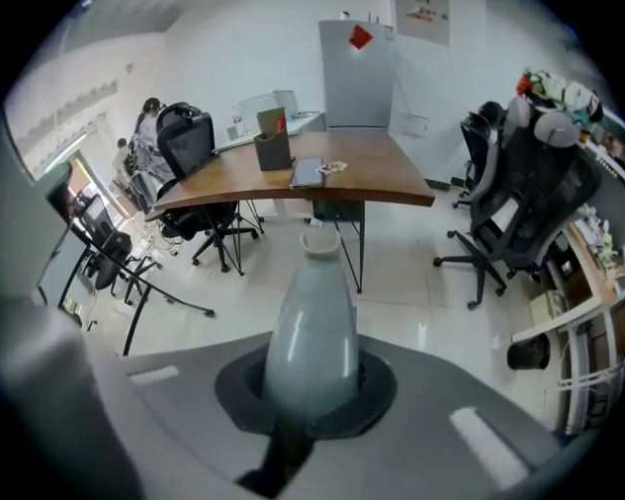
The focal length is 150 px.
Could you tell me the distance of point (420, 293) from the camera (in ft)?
2.739

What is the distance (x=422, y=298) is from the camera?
2.669 feet

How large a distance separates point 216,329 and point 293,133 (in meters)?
1.285

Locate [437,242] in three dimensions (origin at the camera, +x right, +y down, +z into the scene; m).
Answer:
(1.057, -0.066, 1.048)

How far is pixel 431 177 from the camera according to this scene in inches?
56.79

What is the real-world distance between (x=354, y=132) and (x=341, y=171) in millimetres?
465

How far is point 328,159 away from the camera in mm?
398

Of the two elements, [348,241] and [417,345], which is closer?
[417,345]

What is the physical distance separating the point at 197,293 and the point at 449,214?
247.3 cm

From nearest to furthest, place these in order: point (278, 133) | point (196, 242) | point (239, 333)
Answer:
point (278, 133) < point (239, 333) < point (196, 242)

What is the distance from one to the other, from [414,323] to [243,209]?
1.874m

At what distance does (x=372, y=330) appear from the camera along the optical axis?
75.8 cm

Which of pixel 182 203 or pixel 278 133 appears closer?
pixel 278 133

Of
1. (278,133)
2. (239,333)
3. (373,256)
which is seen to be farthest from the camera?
(373,256)

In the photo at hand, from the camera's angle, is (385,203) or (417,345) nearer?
(417,345)

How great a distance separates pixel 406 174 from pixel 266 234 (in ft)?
3.891

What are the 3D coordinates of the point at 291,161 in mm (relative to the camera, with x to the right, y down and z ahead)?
(-63, -261, 402)

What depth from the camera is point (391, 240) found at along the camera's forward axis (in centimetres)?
111.8

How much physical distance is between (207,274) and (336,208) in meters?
1.234

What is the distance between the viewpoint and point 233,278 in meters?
1.062

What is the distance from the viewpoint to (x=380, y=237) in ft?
3.769

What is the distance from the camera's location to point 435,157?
1254 millimetres

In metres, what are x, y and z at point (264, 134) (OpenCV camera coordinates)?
(-0.140, -0.338, 0.364)
